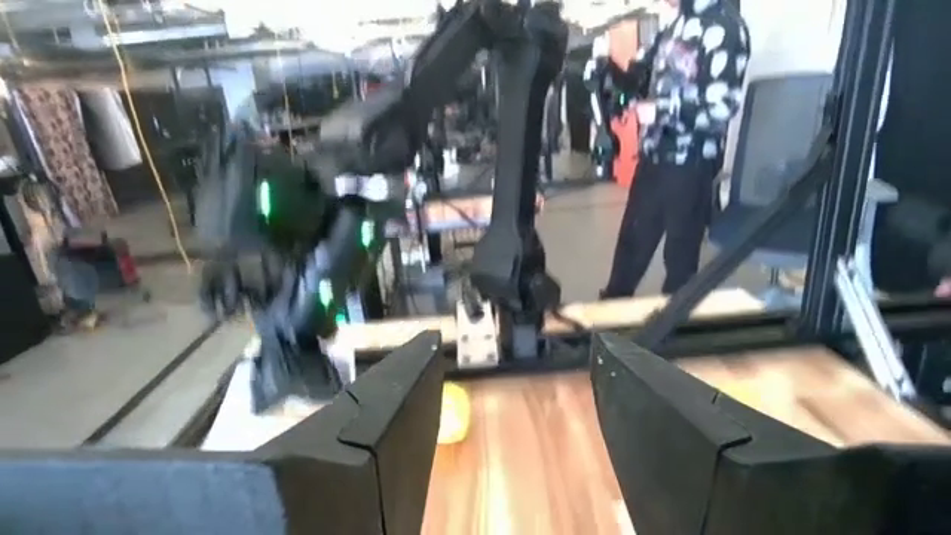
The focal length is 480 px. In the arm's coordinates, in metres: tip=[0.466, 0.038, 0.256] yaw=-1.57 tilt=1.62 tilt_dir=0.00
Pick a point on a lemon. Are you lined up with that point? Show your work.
Lemon: pixel (453, 416)
Where the gripper would land, going straight down: below the image
Offset right in the image ≈ -0.060 m
Offset up in the image ≈ 0.307 m
Image right, in the arm's axes = (cos(yaw), sin(yaw)) = (cos(-1.57), sin(-1.57)) = (0.001, -1.000)
Image up, in the arm's axes = (-sin(yaw), cos(yaw)) = (1.000, 0.001)
Move = offset right × image right + offset up × image up = -0.060 × (0.001, -1.000) + 0.307 × (1.000, 0.001) = (0.307, 0.060) m
New position = tip + move = (0.466, 0.038) + (0.307, 0.060) = (0.773, 0.098) m
Distance to move = √(0.307² + 0.060²) = 0.313 m
Lined up (within 0.02 m)? 0.313 ≥ 0.02, so no
